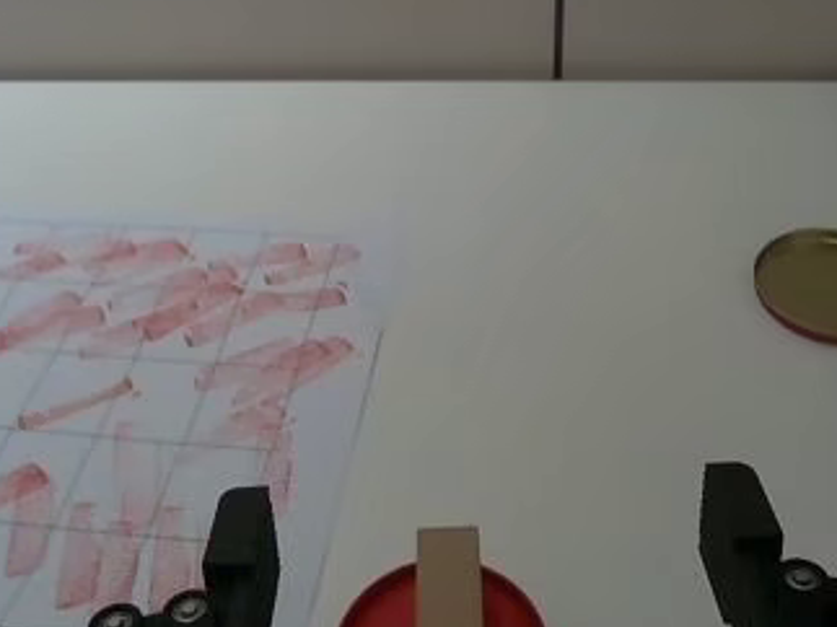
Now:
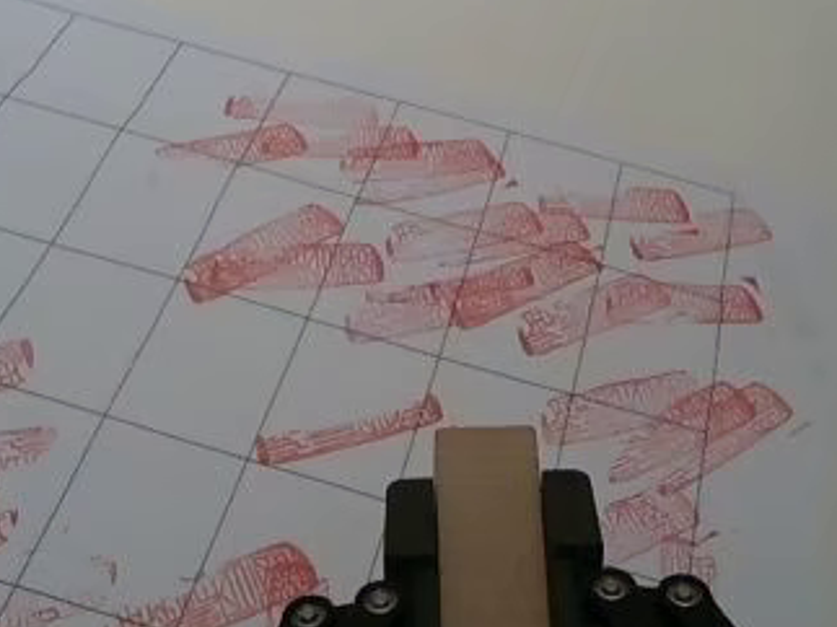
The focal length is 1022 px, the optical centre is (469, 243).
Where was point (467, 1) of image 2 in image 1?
[175, 161]
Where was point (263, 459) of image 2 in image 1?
[22, 427]
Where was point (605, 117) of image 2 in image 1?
[258, 210]
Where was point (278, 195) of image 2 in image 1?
[42, 290]
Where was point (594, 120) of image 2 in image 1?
[251, 212]
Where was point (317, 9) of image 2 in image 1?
[76, 184]
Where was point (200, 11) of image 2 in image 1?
[1, 200]
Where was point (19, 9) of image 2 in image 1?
out of view
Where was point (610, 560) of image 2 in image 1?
[228, 444]
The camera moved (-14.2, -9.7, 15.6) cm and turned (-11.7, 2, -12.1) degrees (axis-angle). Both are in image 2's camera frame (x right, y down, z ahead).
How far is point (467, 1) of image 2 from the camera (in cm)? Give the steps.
Match in image 1: (175, 161)
Lens distortion: small
With the camera's turn undone = (175, 161) rotated by (11.7, -2, 12.1) degrees = (170, -125)
Parallax in x = 170 - 467 = -297 px
Pixels from centre = 170 - 469 = -299 px
Depth = (focal length × move right - pixels from centre × move ahead) / parallax = (1022 × (-14.2) - (-299) × 15.6) / (-297) = (-14512.4 - (-4664.4)) / (-297) = -9848 / (-297) = 33.2 cm
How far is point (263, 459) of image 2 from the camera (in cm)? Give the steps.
Match in image 1: (22, 427)
Lens distortion: small
With the camera's turn undone = (22, 427) rotated by (11.7, -2, 12.1) degrees = (-25, 117)
Parallax in y = 117 - 459 = -342 px
Pixels from centre = 117 - 243 = -126 px
Depth = (focal length × move down - pixels from centre × move ahead) / parallax = (1022 × (-9.7) - (-126) × 15.6) / (-342) = (-9913.4 - (-1965.6)) / (-342) = -7947.8 / (-342) = 23.2 cm
